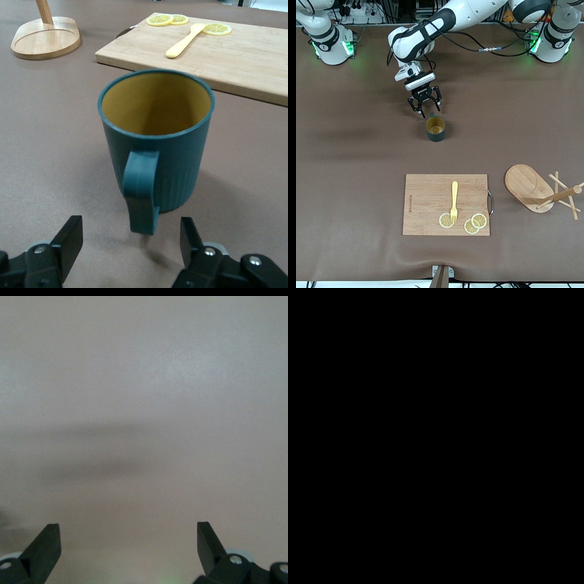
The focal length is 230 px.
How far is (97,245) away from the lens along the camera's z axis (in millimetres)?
189

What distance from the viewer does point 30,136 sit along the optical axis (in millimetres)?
288

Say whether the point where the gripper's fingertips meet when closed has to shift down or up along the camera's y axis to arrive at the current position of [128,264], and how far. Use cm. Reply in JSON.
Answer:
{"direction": "down", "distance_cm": 2.9}

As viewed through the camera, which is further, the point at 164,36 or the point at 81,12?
the point at 81,12

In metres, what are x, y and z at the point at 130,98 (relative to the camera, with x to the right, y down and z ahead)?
(-0.011, -0.038, 0.194)

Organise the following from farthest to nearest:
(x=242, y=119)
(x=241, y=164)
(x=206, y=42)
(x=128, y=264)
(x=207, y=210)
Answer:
(x=206, y=42), (x=242, y=119), (x=241, y=164), (x=207, y=210), (x=128, y=264)

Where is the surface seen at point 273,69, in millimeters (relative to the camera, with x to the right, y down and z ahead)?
(192, -111, 343)

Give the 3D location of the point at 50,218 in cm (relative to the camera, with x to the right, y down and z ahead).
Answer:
(-8.4, 6.7, 20.8)

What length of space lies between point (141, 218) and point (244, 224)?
0.099 meters

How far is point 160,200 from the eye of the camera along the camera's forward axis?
0.185 m

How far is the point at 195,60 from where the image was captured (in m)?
0.373

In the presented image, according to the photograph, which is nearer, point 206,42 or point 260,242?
point 260,242

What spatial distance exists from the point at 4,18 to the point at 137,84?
63.9 centimetres

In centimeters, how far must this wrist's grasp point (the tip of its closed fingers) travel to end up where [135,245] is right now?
3.1

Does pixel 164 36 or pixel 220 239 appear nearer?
pixel 220 239

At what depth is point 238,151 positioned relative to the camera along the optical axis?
0.835 feet

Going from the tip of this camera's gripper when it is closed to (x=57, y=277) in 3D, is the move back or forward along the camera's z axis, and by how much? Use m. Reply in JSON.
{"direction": "back", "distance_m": 0.078}

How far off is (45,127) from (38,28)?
13.71 inches

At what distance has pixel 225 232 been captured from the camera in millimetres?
192

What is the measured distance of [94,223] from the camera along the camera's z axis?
0.203 metres

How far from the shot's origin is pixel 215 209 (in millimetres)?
207

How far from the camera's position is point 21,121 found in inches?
12.17

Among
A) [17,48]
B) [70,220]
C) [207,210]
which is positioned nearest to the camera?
[70,220]

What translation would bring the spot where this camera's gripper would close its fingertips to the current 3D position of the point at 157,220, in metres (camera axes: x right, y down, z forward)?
(0.019, -0.003, 0.022)

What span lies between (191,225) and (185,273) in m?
0.055

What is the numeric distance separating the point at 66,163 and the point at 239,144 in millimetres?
194

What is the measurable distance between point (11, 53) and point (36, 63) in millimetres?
88
